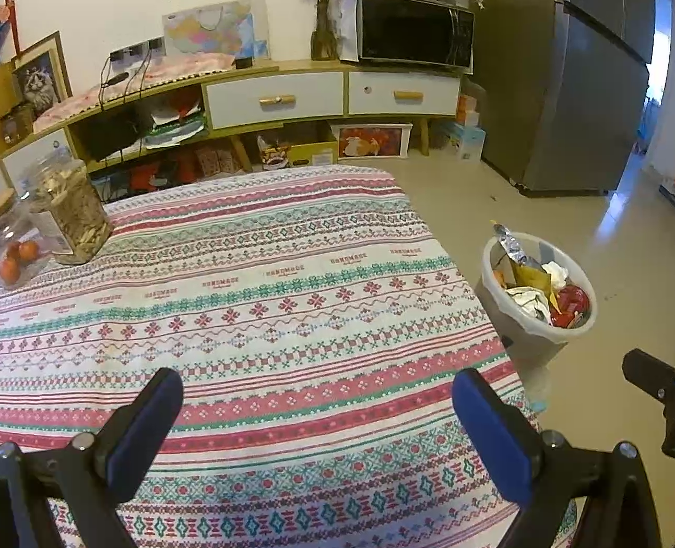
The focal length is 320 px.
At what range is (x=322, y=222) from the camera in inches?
15.43

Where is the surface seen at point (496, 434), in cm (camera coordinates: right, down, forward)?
(4.5, 4.4, 7.3)

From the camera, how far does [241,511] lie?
16.7 centimetres

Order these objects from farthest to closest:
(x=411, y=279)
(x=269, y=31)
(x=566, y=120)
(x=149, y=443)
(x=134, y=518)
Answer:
(x=269, y=31)
(x=566, y=120)
(x=411, y=279)
(x=134, y=518)
(x=149, y=443)

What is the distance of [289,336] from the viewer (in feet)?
0.91

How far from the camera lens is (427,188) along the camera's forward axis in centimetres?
108.4

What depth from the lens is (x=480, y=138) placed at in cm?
122.0

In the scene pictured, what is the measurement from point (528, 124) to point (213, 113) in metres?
1.14

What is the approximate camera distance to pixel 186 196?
438mm

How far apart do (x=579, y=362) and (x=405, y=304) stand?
613 millimetres

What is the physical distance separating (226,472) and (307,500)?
2.38 inches

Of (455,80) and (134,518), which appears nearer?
(134,518)

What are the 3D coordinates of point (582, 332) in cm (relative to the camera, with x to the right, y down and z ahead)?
(28.9, 6.6, 29.1)

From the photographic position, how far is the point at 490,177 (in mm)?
1197

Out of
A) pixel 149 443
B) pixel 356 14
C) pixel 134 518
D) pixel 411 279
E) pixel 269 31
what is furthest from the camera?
pixel 269 31

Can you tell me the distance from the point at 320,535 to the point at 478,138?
4.765 feet

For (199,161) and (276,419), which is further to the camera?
(199,161)

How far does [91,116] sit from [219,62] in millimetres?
522

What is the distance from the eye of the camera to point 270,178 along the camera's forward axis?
1.551 feet

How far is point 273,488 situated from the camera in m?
0.18

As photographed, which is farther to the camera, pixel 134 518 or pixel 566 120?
pixel 566 120

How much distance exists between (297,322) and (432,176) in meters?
1.04

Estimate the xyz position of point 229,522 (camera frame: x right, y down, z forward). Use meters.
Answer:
(-0.070, 0.168, 0.159)
